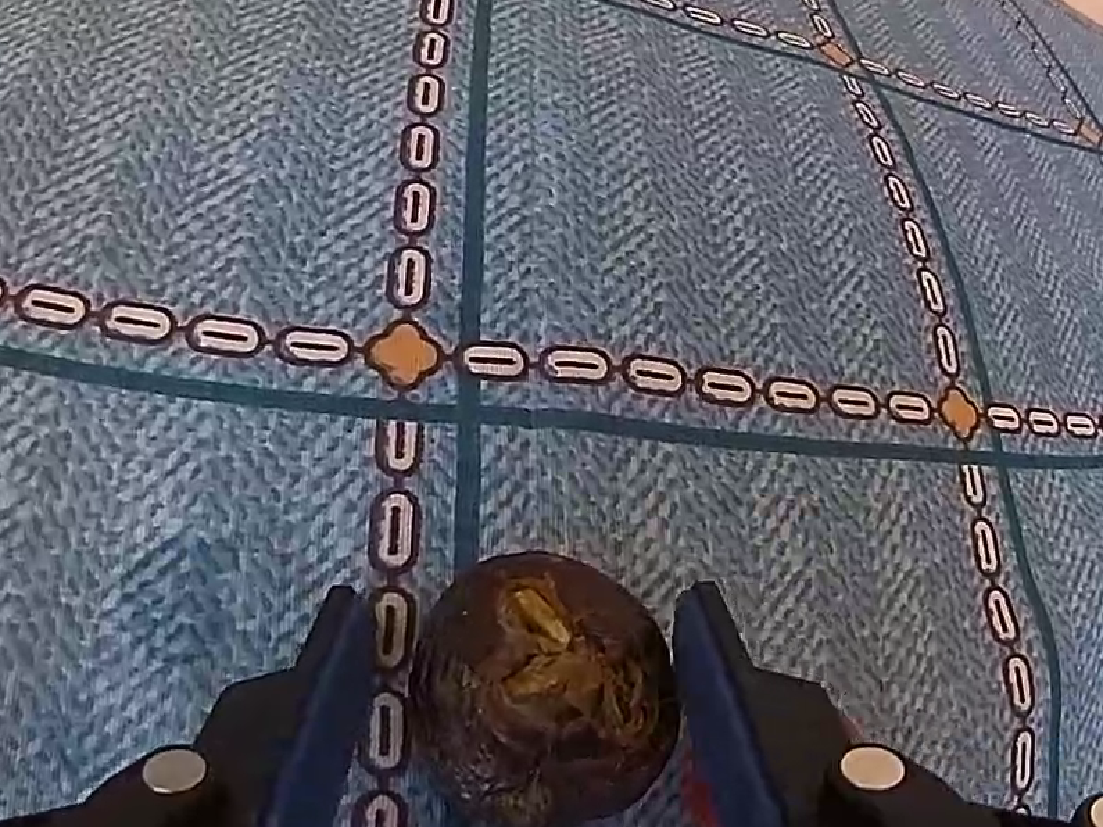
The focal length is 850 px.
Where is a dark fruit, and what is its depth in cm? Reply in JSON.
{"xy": [547, 694], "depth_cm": 10.4}
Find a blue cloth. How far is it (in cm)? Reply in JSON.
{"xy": [115, 443], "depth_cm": 12.6}
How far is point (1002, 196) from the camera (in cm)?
23.0
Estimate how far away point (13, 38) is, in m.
0.153
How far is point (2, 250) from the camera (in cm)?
13.2
